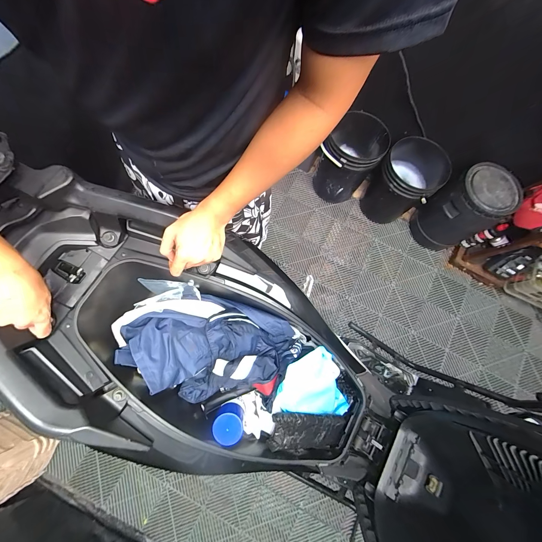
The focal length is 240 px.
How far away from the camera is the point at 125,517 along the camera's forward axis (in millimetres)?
1064

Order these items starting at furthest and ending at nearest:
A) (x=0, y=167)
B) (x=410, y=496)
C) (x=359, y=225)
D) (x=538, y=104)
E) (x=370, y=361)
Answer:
(x=359, y=225), (x=370, y=361), (x=538, y=104), (x=410, y=496), (x=0, y=167)

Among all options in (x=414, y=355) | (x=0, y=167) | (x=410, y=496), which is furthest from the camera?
(x=414, y=355)

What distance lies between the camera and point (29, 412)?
355 mm

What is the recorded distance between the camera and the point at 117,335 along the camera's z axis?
0.482 m

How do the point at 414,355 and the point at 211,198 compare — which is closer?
the point at 211,198

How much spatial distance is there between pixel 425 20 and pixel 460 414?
54.8 centimetres

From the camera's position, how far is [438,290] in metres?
1.347

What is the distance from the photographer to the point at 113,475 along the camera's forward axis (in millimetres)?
1113

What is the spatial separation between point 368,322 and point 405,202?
67.3 cm

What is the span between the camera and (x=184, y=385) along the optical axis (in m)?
0.546

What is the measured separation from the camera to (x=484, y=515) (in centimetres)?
42.7

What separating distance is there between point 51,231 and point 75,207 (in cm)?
7.0

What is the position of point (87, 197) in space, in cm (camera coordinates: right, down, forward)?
(-32.6, -13.1, 42.0)

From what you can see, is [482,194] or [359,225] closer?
[482,194]

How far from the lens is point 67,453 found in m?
1.129

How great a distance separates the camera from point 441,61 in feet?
2.792

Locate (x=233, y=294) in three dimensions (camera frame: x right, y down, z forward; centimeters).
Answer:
(-9.2, 5.7, 57.2)

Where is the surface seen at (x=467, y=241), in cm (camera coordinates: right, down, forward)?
(112.3, -16.8, 135.4)

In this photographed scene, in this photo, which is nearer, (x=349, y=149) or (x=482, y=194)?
(x=482, y=194)

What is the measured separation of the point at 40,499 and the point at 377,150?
2.254 metres

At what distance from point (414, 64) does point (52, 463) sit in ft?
7.626

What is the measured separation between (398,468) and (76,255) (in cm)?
80.5
